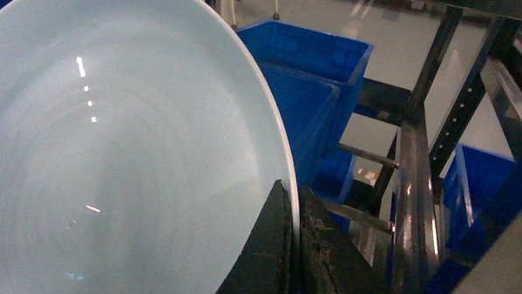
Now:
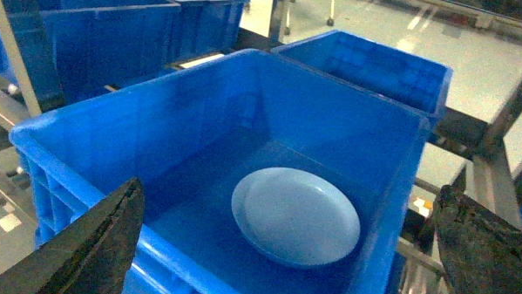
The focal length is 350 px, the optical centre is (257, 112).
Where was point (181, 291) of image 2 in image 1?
hidden
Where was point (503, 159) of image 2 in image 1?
[423, 121]
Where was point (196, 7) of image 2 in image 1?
hidden
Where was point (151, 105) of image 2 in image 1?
hidden
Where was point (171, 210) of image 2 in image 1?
hidden
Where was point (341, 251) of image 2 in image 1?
hidden
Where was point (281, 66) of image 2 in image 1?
hidden
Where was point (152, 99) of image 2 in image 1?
hidden
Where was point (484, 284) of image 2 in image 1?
on the gripper
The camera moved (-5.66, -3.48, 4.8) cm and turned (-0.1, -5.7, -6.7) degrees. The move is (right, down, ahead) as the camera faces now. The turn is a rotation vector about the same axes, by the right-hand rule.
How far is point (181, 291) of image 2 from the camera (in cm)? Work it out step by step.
Match in image 1: hidden, so can't triangulate
Depth by eye ~ 22.9 cm
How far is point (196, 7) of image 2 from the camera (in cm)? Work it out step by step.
Match in image 1: hidden, so can't triangulate
Depth by eye ~ 94.2 cm
